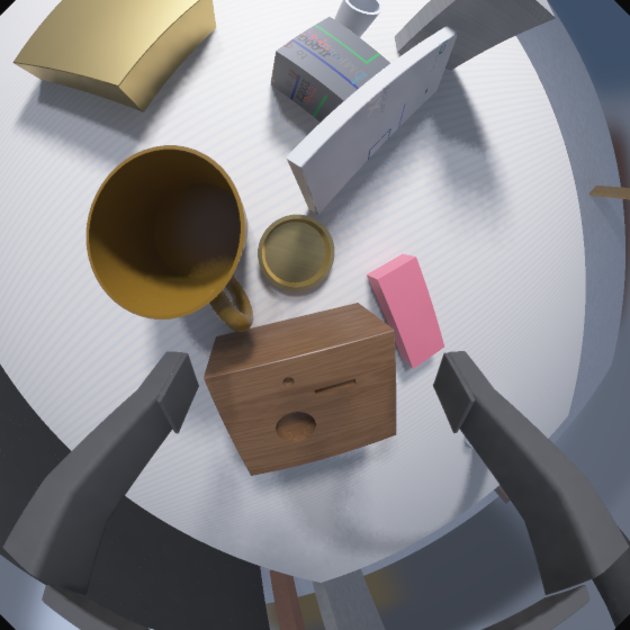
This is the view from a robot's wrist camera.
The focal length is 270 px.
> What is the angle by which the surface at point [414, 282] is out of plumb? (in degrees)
90
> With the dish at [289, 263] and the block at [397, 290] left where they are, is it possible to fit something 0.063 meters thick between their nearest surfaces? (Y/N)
N
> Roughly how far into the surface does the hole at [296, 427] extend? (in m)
0.010
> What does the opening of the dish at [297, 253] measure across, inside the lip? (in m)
0.051
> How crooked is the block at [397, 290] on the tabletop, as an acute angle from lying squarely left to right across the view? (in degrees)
62
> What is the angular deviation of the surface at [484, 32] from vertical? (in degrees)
0
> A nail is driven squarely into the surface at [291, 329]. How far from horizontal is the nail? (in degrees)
0
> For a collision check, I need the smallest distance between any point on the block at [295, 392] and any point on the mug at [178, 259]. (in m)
0.021
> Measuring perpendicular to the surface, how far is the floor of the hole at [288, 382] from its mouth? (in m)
0.005
